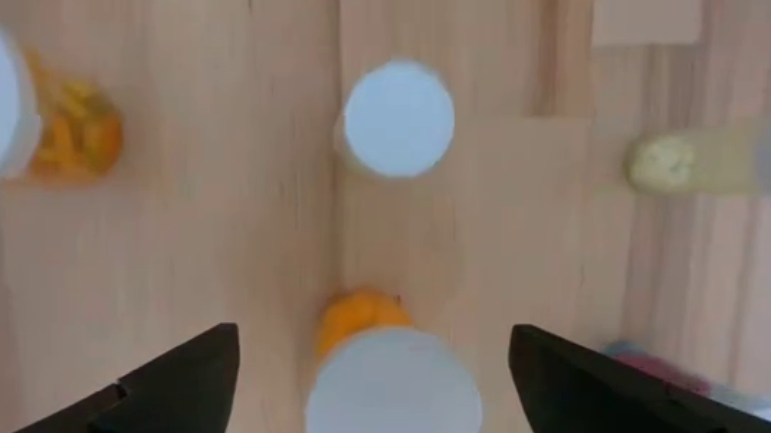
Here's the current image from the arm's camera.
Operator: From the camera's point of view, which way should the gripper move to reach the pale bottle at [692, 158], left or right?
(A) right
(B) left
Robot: (A)
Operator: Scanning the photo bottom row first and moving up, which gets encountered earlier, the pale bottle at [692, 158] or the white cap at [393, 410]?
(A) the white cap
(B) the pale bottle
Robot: (A)
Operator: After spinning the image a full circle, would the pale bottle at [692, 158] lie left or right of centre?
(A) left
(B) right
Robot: (B)
